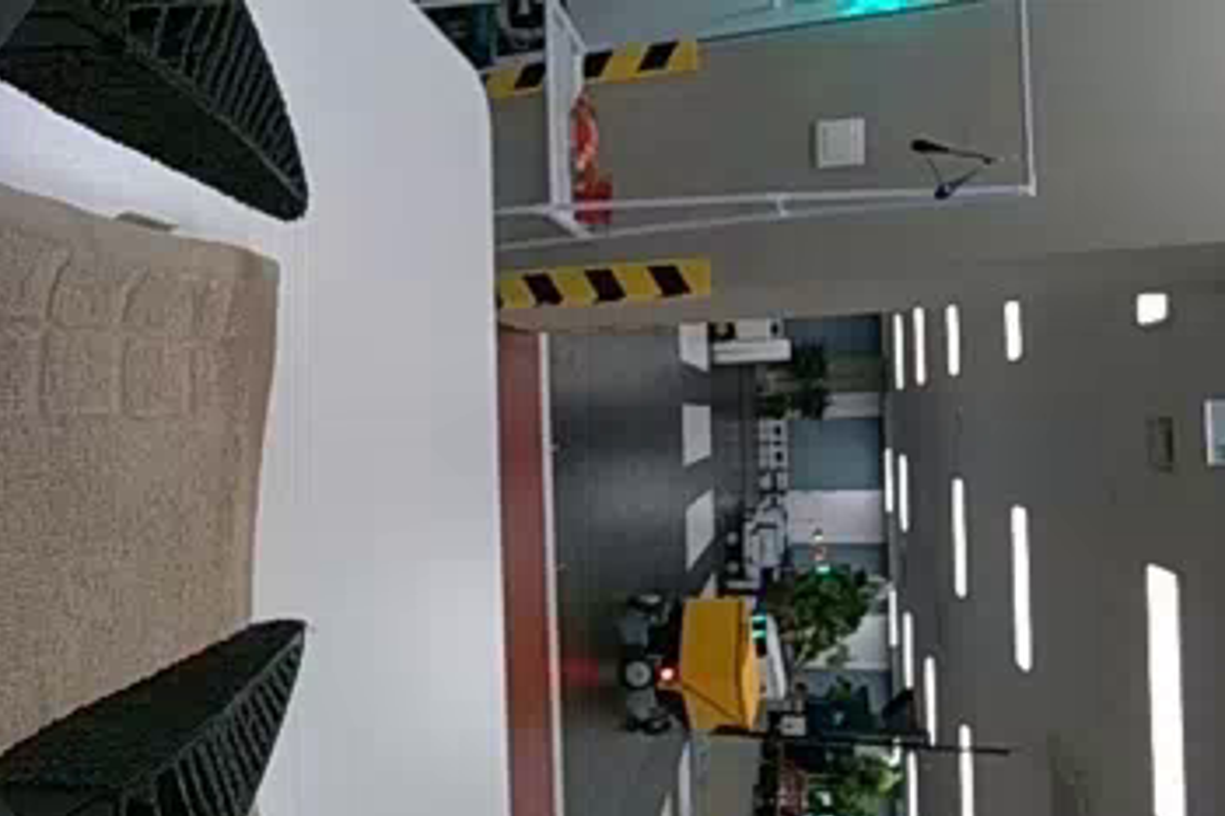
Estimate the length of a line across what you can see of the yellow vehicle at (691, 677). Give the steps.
Real size ≈ 71.4 cm
Edge pixels: (688, 599), (693, 728)
Size in the image = √((693 - 688)² + (728 - 599)²) = 129 px
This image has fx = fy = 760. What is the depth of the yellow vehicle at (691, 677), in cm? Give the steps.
Distance from the camera = focal length · real size / size in the image = 760 · 71.4 / 129 = 420.7 cm
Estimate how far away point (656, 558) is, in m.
5.620
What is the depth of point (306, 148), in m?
0.381
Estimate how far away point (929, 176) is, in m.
1.959
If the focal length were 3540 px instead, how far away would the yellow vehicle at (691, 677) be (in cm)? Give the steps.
Distance from the camera = focal length · real size / size in the image = 3540 · 71.4 / 129 = 1959.3 cm
